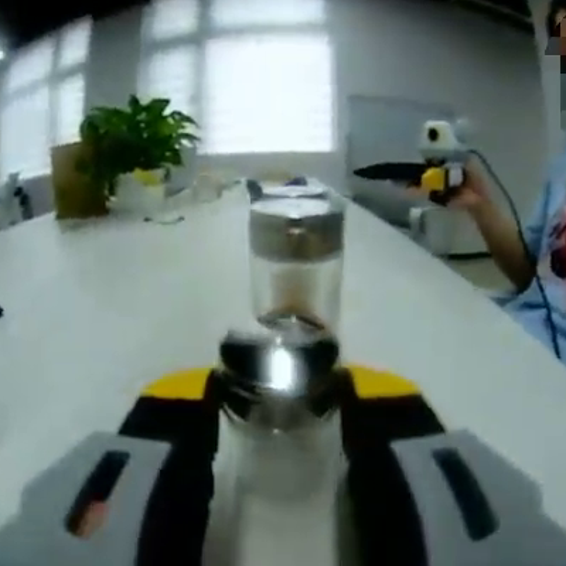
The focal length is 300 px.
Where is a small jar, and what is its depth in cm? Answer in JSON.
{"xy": [296, 232], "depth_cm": 14.7}
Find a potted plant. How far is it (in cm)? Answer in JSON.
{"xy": [133, 143], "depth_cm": 73.4}
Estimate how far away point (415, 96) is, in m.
2.16
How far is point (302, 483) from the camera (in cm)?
11.2
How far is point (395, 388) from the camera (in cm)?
9.1
